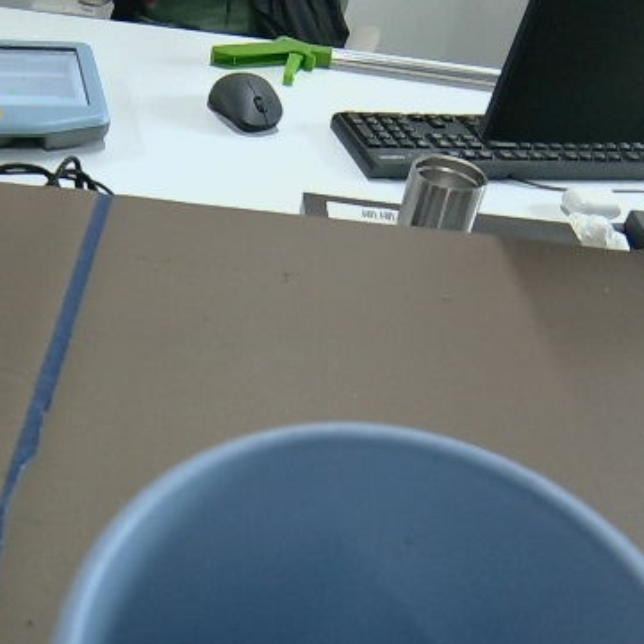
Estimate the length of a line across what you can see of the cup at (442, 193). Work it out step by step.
Actual size ≈ 5.6 cm
Edge pixels: (405, 185), (480, 202)
Apparent size = √((480 − 405)² + (202 − 185)²) = 77 px
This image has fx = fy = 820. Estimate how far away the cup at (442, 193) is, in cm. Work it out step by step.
Depth = focal length × actual size / apparent size = 820 × 5.6 / 77 = 59.6 cm
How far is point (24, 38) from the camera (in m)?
1.030
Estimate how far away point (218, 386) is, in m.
0.424
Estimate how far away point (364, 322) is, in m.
0.481
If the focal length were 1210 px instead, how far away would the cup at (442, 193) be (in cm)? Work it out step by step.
Depth = focal length × actual size / apparent size = 1210 × 5.6 / 77 = 88.0 cm
